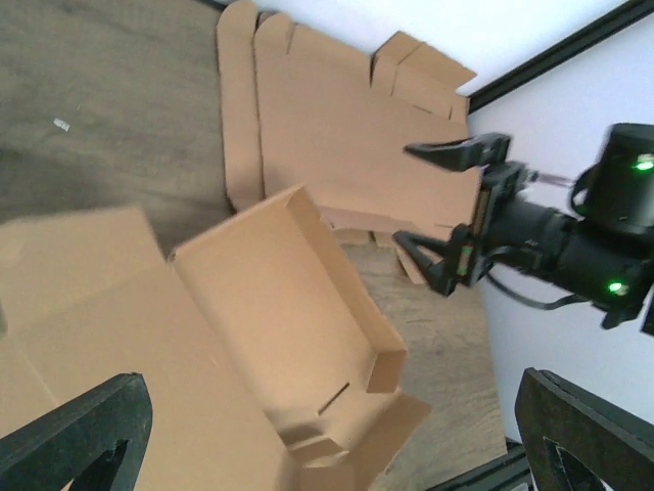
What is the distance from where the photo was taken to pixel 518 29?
72.0 centimetres

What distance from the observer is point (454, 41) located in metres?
0.737

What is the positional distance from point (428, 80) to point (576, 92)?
0.922 ft

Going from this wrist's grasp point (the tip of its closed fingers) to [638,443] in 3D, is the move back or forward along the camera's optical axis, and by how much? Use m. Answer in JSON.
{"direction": "back", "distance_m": 0.036}

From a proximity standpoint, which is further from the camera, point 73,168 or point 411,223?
point 411,223

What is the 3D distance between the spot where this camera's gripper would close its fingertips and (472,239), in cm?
26.5

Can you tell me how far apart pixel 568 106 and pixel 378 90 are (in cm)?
37.2

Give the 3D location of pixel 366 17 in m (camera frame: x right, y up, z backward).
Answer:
(0.059, 0.385, -0.662)

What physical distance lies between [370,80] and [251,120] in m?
0.291

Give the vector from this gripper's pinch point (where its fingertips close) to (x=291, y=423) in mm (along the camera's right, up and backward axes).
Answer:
(-49, -177, -389)

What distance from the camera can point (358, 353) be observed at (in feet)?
1.889

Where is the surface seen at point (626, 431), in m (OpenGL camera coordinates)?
(0.047, -0.029, -0.063)

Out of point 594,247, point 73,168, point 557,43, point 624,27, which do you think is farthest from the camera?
point 557,43

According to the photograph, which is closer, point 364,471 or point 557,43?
point 364,471

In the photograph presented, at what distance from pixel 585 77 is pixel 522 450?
722 millimetres

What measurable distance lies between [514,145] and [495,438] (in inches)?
23.08

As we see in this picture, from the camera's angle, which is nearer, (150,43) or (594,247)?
(594,247)

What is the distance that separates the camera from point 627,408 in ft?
2.160

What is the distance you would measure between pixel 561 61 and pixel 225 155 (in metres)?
0.686

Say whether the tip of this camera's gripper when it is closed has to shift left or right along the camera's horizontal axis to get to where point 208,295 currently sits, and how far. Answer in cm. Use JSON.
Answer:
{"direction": "left", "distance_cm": 13.9}

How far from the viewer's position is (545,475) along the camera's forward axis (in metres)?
0.083

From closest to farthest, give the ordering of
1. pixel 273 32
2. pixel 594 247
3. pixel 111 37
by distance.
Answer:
pixel 594 247 → pixel 111 37 → pixel 273 32

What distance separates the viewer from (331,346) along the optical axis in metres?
0.549

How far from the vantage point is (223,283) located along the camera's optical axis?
46.8 centimetres

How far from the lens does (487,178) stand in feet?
1.008

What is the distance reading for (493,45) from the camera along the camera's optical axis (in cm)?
75.6

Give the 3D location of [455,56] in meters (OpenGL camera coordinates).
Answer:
(0.243, 0.377, -0.779)
